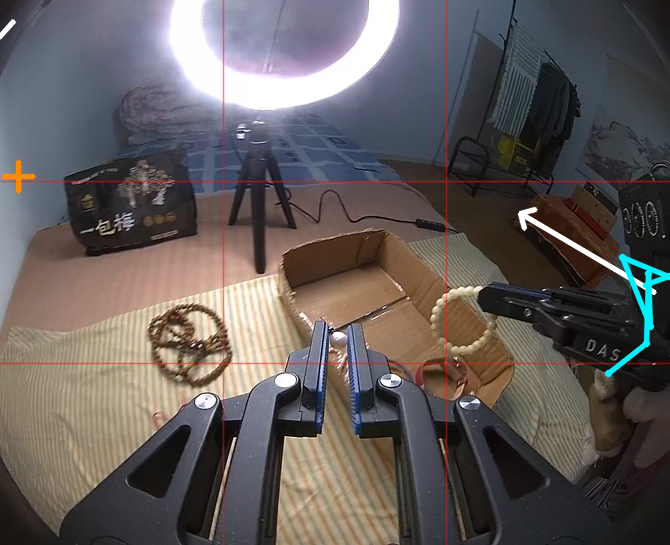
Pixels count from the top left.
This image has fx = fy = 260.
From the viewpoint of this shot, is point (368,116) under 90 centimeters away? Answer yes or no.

no

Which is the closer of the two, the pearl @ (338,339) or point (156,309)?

pearl @ (338,339)

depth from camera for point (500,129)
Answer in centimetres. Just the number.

147.2

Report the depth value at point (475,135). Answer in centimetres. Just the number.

194.9

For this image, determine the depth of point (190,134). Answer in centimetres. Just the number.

82.8

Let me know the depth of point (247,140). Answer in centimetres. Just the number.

29.1

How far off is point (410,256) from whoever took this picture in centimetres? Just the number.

33.8

